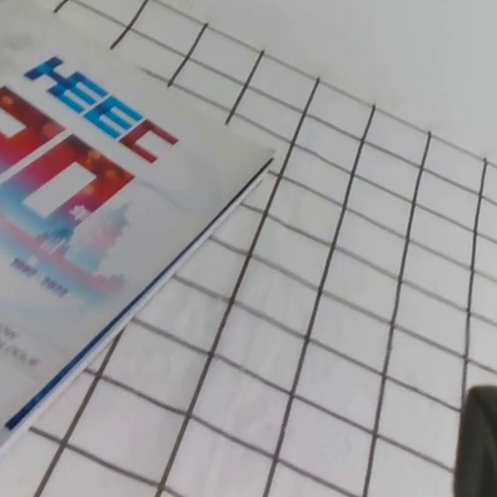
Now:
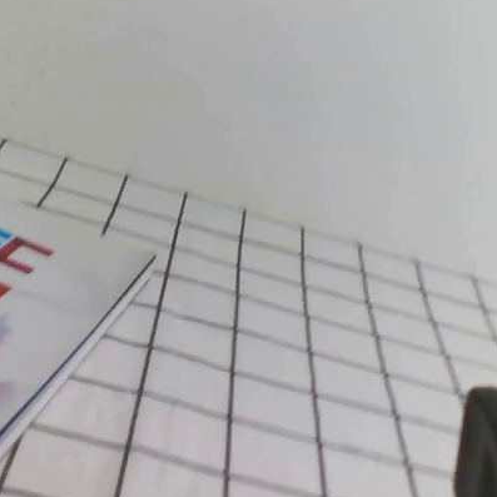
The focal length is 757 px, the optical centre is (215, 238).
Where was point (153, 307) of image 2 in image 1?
[260, 211]
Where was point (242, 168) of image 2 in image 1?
[380, 66]
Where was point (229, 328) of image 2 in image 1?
[328, 244]
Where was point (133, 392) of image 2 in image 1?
[225, 300]
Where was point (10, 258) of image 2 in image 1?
[137, 144]
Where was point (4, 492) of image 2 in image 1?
[103, 379]
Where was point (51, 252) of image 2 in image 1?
[176, 140]
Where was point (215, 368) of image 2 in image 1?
[305, 286]
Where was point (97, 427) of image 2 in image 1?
[188, 329]
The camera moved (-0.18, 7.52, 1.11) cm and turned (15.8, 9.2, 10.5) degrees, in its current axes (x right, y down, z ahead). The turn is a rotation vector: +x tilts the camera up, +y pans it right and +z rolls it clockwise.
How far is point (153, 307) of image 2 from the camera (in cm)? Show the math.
Match in image 1: (260, 211)
Lens distortion: small
Without the rotation = (260, 211) rotated by (-15.8, -9.2, -10.5) degrees = (151, 426)
Parallax in y = 426 − 307 = 119 px
Pixels from centre = 426 − 238 = 188 px
Depth = (focal length × move down − pixels from centre × move ahead) ÷ parallax = (757 × 7.52 − 188 × 1.11) ÷ 119 = (5692.64 − 208.68) ÷ 119 = 5483.96 ÷ 119 = 46.1 cm
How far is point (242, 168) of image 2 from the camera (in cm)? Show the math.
Match in image 1: (380, 66)
Lens distortion: small
Without the rotation = (380, 66) rotated by (-15.8, -9.2, -10.5) degrees = (240, 263)
Parallax in y = 263 − 168 = 95 px
Pixels from centre = 263 − 238 = 25 px
Depth = (focal length × move down − pixels from centre × move ahead) ÷ parallax = (757 × 7.52 − 25 × 1.11) ÷ 95 = (5692.64 − 27.75) ÷ 95 = 5664.89 ÷ 95 = 59.6 cm
